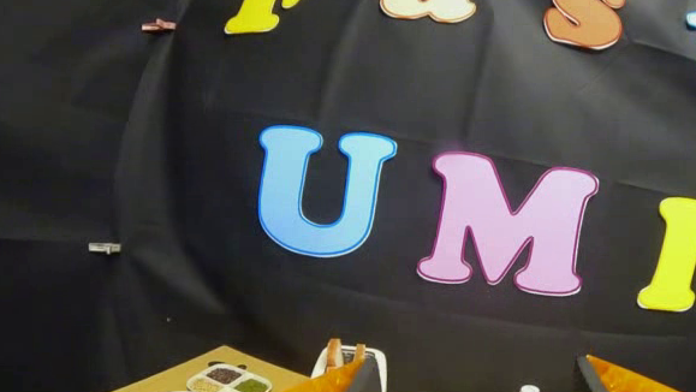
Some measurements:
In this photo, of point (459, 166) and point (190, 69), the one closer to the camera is point (459, 166).
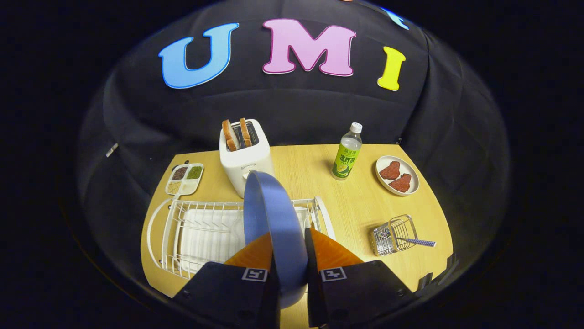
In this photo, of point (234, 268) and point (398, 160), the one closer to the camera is point (234, 268).
